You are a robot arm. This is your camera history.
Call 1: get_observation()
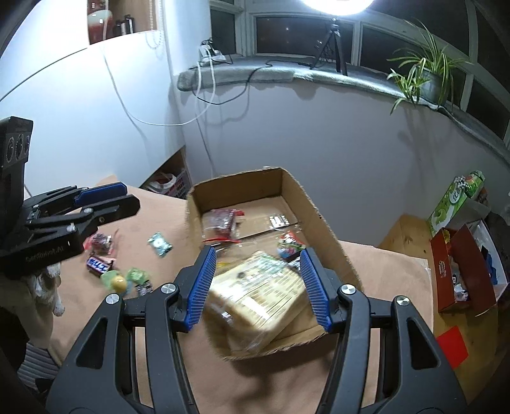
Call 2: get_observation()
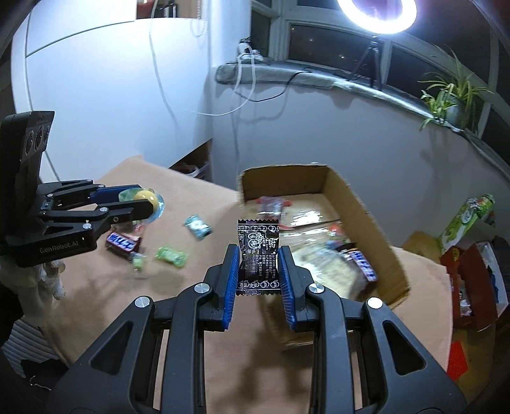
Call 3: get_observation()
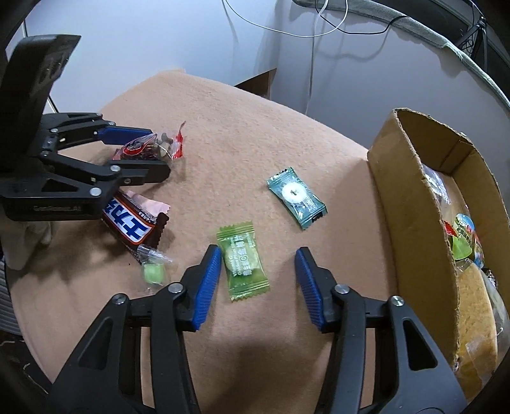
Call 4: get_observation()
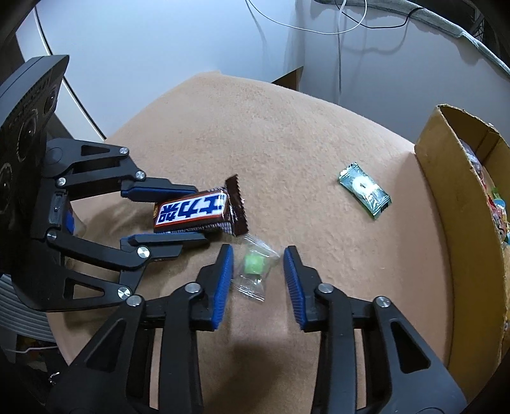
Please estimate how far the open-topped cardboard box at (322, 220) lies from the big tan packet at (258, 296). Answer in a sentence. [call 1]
The segment joining the open-topped cardboard box at (322, 220) and the big tan packet at (258, 296) has a length of 5.3 inches.

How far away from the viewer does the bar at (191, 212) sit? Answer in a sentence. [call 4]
The image puts the bar at (191, 212) at a depth of 4.9 inches.

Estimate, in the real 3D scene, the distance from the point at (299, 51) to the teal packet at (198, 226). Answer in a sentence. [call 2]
Between the point at (299, 51) and the teal packet at (198, 226), the distance is 53.6 inches.

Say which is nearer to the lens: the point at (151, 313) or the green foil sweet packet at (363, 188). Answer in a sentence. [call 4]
Looking at the point at (151, 313) and the green foil sweet packet at (363, 188), what sits nearer the lens is the point at (151, 313).

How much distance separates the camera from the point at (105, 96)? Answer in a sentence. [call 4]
The distance between the lens and the point at (105, 96) is 8.2 inches.

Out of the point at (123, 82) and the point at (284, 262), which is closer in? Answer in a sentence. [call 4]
Of the two, the point at (123, 82) and the point at (284, 262), the one nearest the camera is the point at (284, 262).

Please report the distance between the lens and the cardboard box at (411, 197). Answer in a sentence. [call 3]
The image puts the cardboard box at (411, 197) at a depth of 3.8 inches.

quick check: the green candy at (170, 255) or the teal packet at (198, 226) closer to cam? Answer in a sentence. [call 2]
Between the teal packet at (198, 226) and the green candy at (170, 255), the nearer to the camera turns out to be the green candy.

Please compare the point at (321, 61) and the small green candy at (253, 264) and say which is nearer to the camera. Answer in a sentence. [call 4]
Between the point at (321, 61) and the small green candy at (253, 264), the one closer to the camera is the small green candy at (253, 264).

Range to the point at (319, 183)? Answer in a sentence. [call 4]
Seen from the camera, the point at (319, 183) lies at a depth of 5.8 inches.

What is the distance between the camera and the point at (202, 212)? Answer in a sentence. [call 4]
Relative to the camera, the point at (202, 212) sits at a depth of 4.9 inches.

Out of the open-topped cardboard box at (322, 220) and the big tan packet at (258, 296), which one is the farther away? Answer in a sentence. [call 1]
When the open-topped cardboard box at (322, 220) and the big tan packet at (258, 296) are compared by camera distance, the farther is the open-topped cardboard box.

